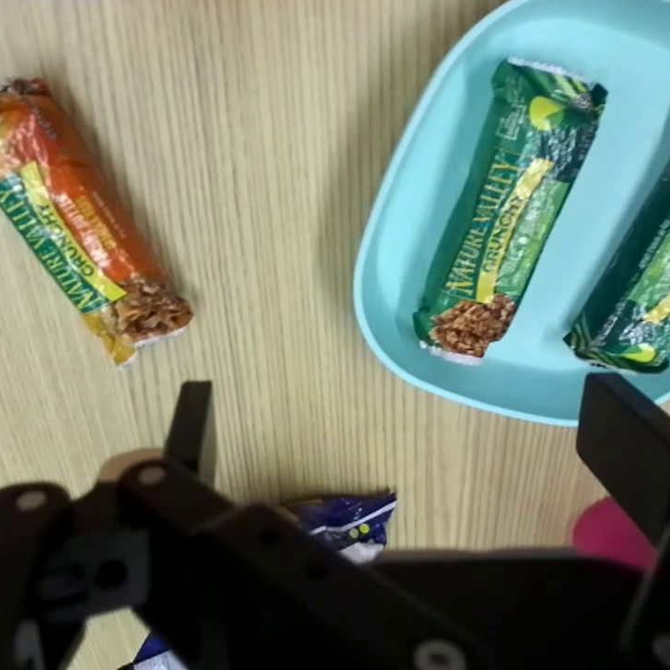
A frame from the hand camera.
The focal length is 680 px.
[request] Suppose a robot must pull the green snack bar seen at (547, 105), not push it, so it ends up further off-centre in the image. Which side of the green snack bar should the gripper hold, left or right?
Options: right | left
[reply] right
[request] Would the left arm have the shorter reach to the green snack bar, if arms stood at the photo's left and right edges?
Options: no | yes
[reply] no
